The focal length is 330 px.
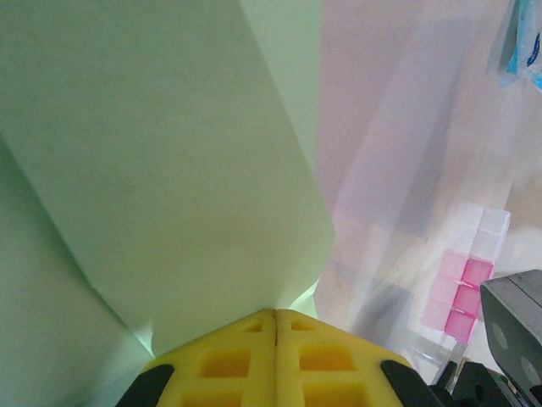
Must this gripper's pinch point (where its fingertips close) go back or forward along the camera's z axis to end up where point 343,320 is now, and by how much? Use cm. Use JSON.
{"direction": "forward", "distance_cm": 4.3}

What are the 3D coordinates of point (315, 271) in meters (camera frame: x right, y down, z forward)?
(0.014, 0.022, 0.107)

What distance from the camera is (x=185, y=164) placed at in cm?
6.1

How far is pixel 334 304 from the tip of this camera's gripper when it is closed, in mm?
40

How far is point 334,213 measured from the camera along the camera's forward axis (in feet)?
0.36

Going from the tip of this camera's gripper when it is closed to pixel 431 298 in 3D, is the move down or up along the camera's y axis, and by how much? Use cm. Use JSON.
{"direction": "down", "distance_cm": 4.1}

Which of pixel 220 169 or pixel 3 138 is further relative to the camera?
pixel 220 169

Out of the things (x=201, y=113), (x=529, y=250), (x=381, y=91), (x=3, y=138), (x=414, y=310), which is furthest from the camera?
(x=529, y=250)

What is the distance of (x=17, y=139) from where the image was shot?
0.04 metres

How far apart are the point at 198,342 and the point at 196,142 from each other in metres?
0.04

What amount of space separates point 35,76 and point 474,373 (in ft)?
0.67

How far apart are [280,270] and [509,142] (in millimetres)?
400

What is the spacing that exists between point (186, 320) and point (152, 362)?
0.01m

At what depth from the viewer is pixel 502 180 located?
1.344ft

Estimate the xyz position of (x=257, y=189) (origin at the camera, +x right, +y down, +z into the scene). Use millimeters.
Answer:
(-3, -3, 77)

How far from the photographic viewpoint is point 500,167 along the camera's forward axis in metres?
0.37

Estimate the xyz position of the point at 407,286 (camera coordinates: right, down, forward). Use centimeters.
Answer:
(8.1, 5.0, 19.8)

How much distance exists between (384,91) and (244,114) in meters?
0.07

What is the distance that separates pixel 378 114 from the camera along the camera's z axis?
0.12 m

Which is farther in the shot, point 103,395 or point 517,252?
point 517,252

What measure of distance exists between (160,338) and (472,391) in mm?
165

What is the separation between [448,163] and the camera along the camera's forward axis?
200 millimetres

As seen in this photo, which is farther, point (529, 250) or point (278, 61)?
point (529, 250)

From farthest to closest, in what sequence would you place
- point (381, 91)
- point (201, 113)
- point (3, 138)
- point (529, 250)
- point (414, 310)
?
point (529, 250) > point (414, 310) > point (381, 91) > point (201, 113) > point (3, 138)

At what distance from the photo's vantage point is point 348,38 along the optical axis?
0.09 metres

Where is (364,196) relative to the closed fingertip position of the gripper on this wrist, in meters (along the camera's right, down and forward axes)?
(0.033, -0.037, 0.030)

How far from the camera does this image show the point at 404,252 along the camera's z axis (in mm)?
177
